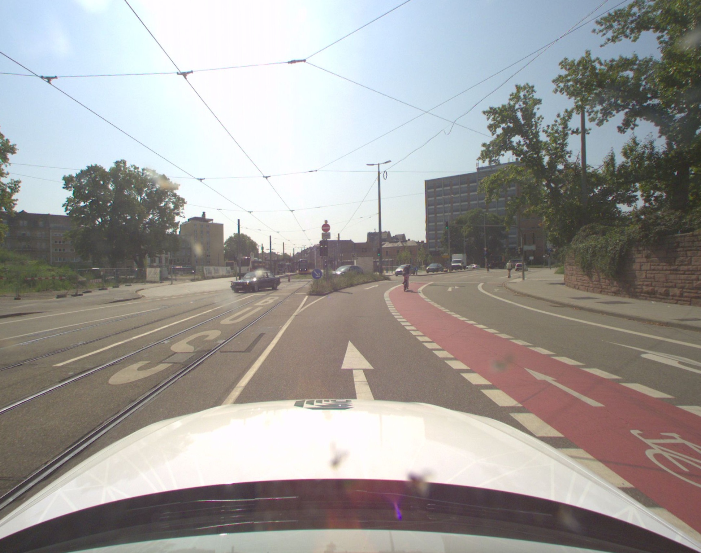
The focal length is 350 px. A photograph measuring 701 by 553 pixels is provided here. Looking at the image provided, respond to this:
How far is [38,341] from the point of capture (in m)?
6.83

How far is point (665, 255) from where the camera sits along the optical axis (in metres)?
13.7

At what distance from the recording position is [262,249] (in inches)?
1687

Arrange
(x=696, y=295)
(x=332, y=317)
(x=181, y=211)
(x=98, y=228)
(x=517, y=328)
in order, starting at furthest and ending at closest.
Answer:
(x=181, y=211) → (x=98, y=228) → (x=696, y=295) → (x=332, y=317) → (x=517, y=328)

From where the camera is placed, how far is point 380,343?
687 centimetres

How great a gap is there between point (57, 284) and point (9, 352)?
35108 millimetres

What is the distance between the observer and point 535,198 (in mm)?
27143

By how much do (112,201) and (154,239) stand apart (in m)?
8.58

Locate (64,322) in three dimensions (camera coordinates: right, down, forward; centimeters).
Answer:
(-856, 136, 968)

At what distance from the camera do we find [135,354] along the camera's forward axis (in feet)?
18.8

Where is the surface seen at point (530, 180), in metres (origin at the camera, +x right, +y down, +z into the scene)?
(14.40, -7.79, 29.90)

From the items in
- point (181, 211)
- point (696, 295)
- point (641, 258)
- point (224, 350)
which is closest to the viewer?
point (224, 350)

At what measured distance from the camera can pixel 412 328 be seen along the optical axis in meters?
8.79

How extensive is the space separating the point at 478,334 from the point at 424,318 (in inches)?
95.4

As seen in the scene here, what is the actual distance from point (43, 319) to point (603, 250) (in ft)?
73.5

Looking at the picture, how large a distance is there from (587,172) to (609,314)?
17.7 m

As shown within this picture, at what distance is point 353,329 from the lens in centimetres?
855

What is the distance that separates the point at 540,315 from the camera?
11.7 meters

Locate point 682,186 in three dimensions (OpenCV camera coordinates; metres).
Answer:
(20.76, -5.65, 24.15)

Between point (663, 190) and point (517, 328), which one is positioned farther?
point (663, 190)

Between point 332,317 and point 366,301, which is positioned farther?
point 366,301

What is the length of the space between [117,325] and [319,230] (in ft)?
52.0

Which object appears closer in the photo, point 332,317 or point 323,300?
point 332,317
